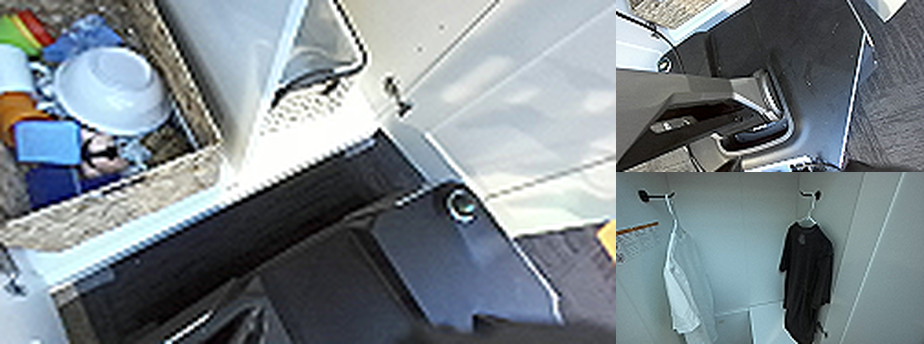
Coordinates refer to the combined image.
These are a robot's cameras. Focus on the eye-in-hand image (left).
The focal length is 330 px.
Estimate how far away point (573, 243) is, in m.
0.999
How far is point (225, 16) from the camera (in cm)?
38.3
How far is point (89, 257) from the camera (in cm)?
58.4
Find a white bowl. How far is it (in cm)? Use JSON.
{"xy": [115, 86], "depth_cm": 53.9}
